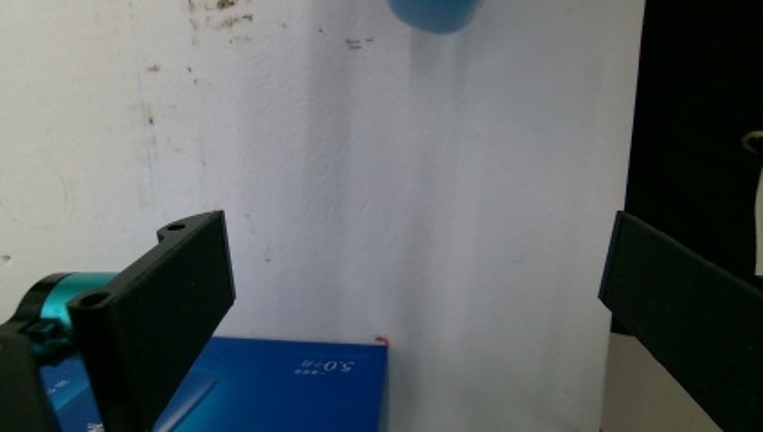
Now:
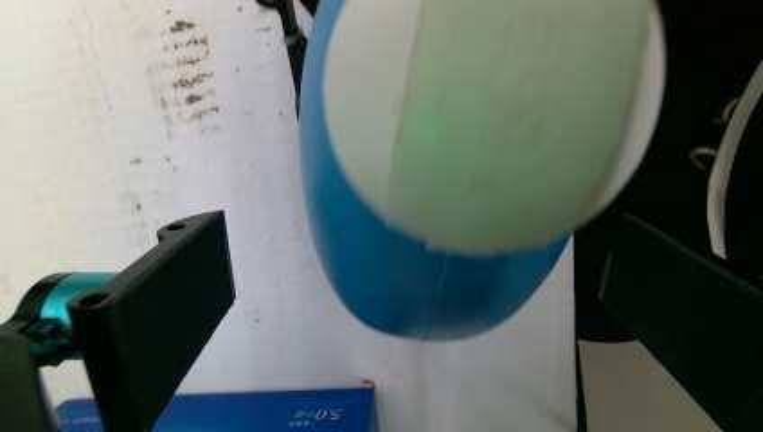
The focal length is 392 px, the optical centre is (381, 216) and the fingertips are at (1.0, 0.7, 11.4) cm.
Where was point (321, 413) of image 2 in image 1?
[330, 364]
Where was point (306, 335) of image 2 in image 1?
[320, 281]
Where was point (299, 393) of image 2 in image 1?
[305, 344]
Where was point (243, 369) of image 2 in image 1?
[246, 313]
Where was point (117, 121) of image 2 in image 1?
[138, 21]
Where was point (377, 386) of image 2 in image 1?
[391, 344]
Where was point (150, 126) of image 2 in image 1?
[173, 30]
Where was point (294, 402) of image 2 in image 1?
[300, 351]
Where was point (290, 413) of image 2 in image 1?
[296, 361]
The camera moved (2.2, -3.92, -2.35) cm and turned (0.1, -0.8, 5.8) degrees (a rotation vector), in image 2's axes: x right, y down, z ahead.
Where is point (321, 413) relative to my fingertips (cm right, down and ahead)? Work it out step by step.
Match in image 1: (330, 364)
Lens distortion: small
With the camera's turn undone = (330, 364) rotated by (-0.1, 0.8, -5.8) degrees = (351, 369)
Parallax in y = 369 - 413 = -44 px
Pixels from centre = 369 - 216 = 153 px
Depth = (focal length · move down - pixels from centre · move ahead) / parallax = (392 · (-3.92) - 153 · (-2.35)) / (-44) = (-1536.64 - (-359.55)) / (-44) = -1177.09 / (-44) = 26.8 cm
Right of the camera ≈ -4.2 cm
Down from the camera ≈ 13.6 cm
Offset = (right, down, depth) - fingertips = (-4.2, 13.6, 26.8) - (1.0, 0.7, 11.4) = (-5.2, 12.9, 15.4) cm
Would the fingertips close on that exact spot? no
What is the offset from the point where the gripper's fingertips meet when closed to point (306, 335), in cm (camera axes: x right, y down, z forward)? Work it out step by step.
Match in image 1: (320, 281)
Lens distortion: small
With the camera's turn undone = (320, 281) rotated by (-0.1, 0.8, -5.8) degrees = (332, 287)
Parallax in y = 287 - 335 = -48 px
Pixels from centre = 287 - 216 = 71 px
Depth = (focal length · move down - pixels from centre · move ahead) / parallax = (392 · (-3.92) - 71 · (-2.35)) / (-48) = (-1536.64 - (-166.85)) / (-48) = -1369.79 / (-48) = 28.5 cm
Right of the camera = (x - centre x) · depth / focal length = (306 - 381) · 28.5 / 392 = -5.5 cm
Down from the camera = (y - centre y) · depth / focal length = (335 - 216) · 28.5 / 392 = 8.7 cm
Offset = (right, down, depth) - fingertips = (-5.5, 8.7, 28.5) - (1.0, 0.7, 11.4) = (-6.5, 8.0, 17.1) cm
Would the fingertips close on that exact spot? no
